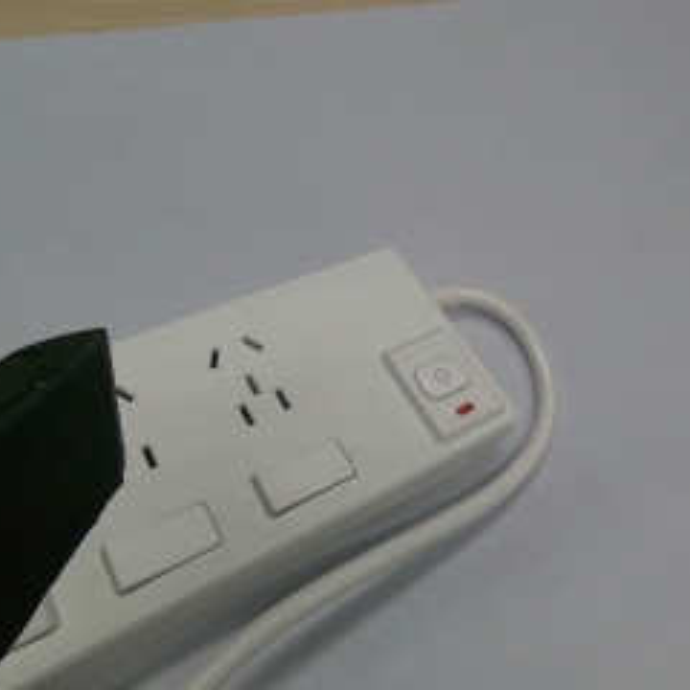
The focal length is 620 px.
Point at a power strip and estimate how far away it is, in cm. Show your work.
Pixel: (314, 401)
Opposite edges: (140, 337), (268, 582)
Size in pixels = √((268 − 140)² + (582 − 337)²) = 276 px
Actual size ≈ 8.8 cm
Depth = focal length × actual size / size in pixels = 620 × 8.8 / 276 = 19.8 cm
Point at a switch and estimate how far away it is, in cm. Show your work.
Pixel: (156, 550)
Opposite edges: (151, 527), (171, 568)
Size in pixels = √((171 − 151)² + (568 − 527)²) = 46 px
Actual size ≈ 1.3 cm
Depth = focal length × actual size / size in pixels = 620 × 1.3 / 46 = 17.5 cm
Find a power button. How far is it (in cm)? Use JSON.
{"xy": [441, 375], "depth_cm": 21.3}
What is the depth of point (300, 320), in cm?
21.9
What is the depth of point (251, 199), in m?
0.282
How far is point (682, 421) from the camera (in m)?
0.254
